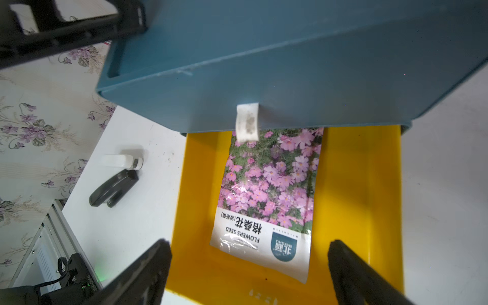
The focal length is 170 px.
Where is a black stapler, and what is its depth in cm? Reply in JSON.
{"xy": [117, 185], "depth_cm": 37.4}
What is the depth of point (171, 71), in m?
0.084
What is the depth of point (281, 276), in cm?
17.2
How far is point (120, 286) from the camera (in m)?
0.067
